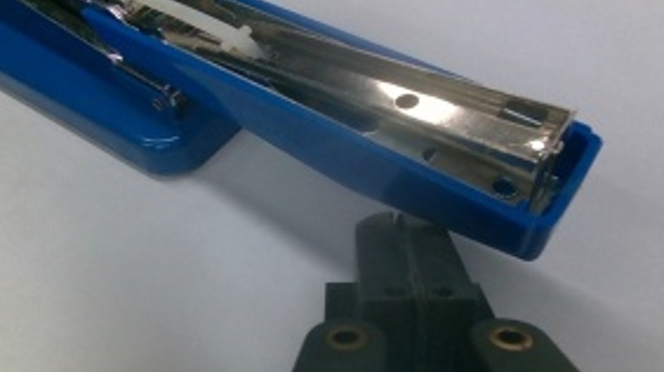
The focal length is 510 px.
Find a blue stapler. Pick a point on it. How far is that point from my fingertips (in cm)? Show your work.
Where the fingertips would meet: at (390, 252), depth ≈ 11.2 cm
Blue stapler: at (154, 57), depth ≈ 11.4 cm
Forward = object depth - fingertip depth = 11.4 - 11.2 = 0.2 cm
Right of the fingertips ≈ -5.3 cm
Down from the fingertips ≈ -4.4 cm
Total distance = √(forward² + right² + down²) = √(0.2² + (-5.3)² + (-4.4)²) = 6.9 cm
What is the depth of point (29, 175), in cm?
13.1
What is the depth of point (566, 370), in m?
0.062
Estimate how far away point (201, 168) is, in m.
0.132
